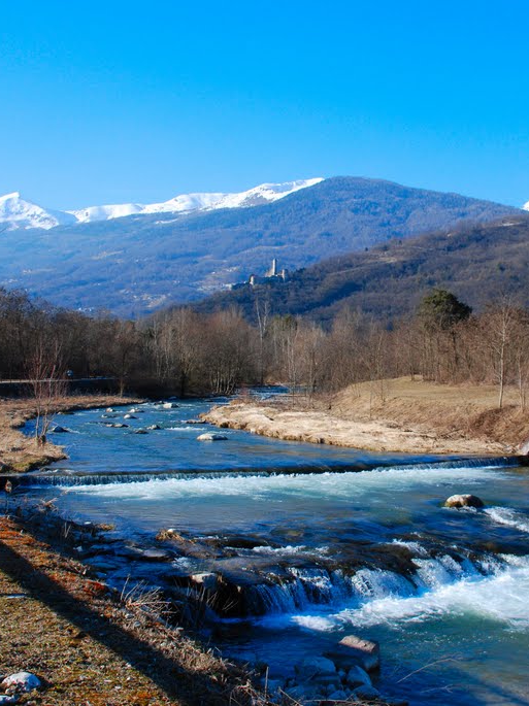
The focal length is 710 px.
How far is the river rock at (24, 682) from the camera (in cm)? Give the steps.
Edge pixels: (3, 678), (41, 684)
True span ~ 27.9 cm
Span in the image = sqrt((41 - 3)**2 + (684 - 678)**2) = 38 px
Depth = focal length * true span / span in the image = 710 * 27.9 / 38 = 521.3 cm
